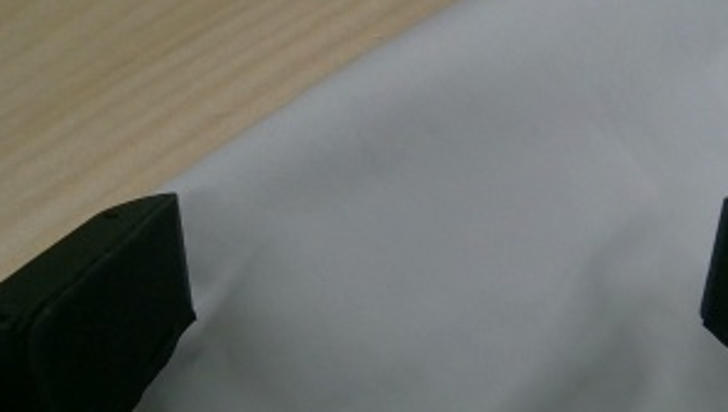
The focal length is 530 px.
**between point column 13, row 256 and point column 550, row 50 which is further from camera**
point column 550, row 50

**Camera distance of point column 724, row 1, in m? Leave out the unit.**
0.151

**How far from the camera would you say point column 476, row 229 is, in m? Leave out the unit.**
0.122

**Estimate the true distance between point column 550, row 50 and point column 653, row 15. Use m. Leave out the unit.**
0.036

